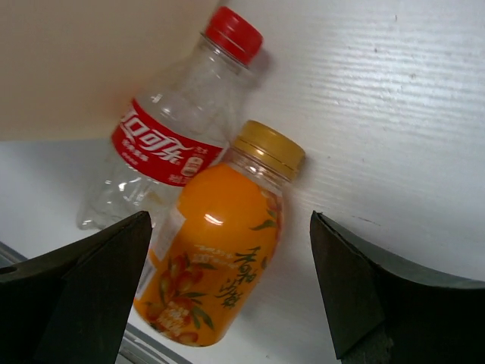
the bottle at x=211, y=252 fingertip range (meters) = 0.02
